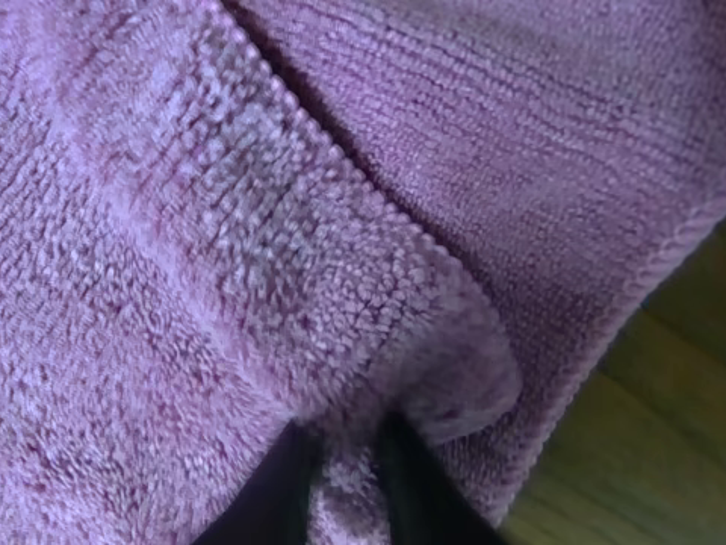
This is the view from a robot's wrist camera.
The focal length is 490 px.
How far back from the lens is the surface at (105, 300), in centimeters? ~10.0 cm
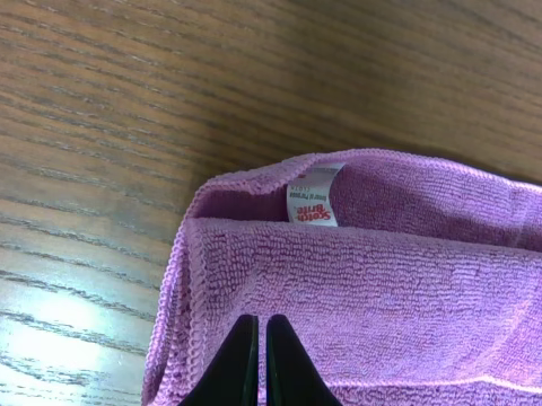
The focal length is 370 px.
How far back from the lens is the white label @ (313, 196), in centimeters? ~14.7 cm
